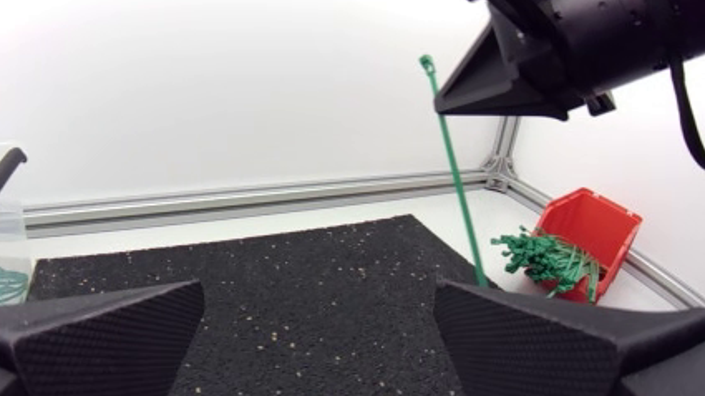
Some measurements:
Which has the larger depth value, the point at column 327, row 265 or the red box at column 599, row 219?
The red box at column 599, row 219.
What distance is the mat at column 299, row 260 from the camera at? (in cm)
About 49.1 centimeters.
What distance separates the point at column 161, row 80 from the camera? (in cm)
About 48.1 centimeters.
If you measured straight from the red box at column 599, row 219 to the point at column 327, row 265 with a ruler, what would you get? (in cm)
About 51.0 centimeters.
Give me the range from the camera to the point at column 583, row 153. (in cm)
About 72.5 centimeters.
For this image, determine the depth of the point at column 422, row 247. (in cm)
About 57.4 centimeters.
